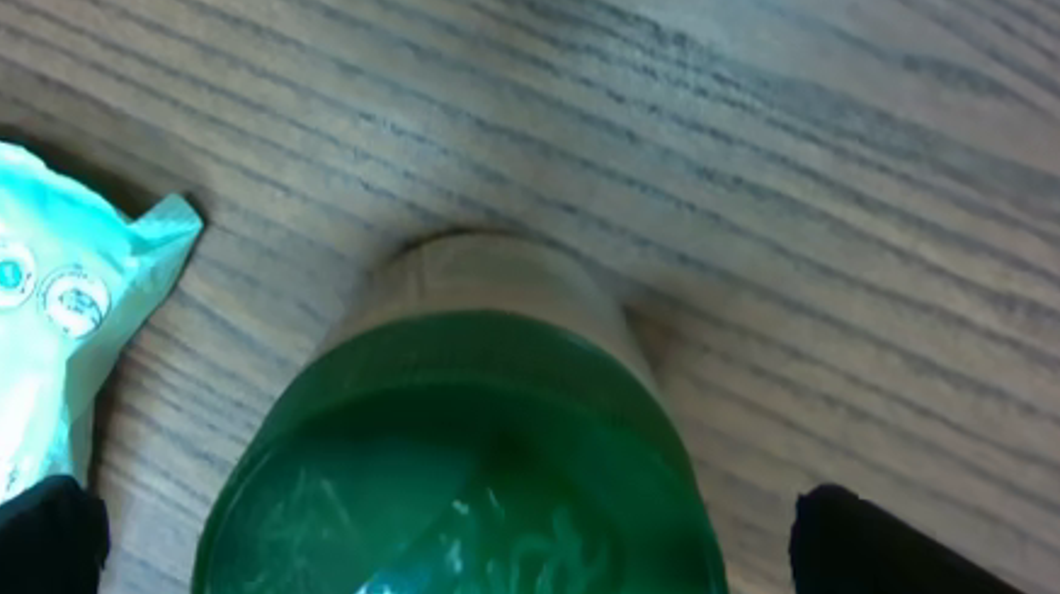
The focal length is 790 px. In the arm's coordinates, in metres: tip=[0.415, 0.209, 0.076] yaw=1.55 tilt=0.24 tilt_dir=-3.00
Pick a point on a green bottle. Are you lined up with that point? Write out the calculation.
Green bottle: at (457, 524)
Going straight down, the gripper lands at: (462, 523)
Offset right in the image ≈ -0.001 m
Offset up in the image ≈ 0.003 m
Image right, in the arm's axes = (cos(yaw), sin(yaw)) = (cos(1.55), sin(1.55)) = (0.021, 1.000)
Image up, in the arm's axes = (-sin(yaw), cos(yaw)) = (-1.000, 0.021)
Move = offset right × image right + offset up × image up = -0.001 × (0.021, 1.000) + 0.003 × (-1.000, 0.021) = (-0.003, -0.001) m
Target = tip + move = (0.415, 0.209) + (-0.003, -0.001) = (0.412, 0.208) m
Distance to move = √((-0.003)² + (-0.001)²) = 0.003 m
Lined up (within 0.02 m)? 0.003 < 0.02, so yes
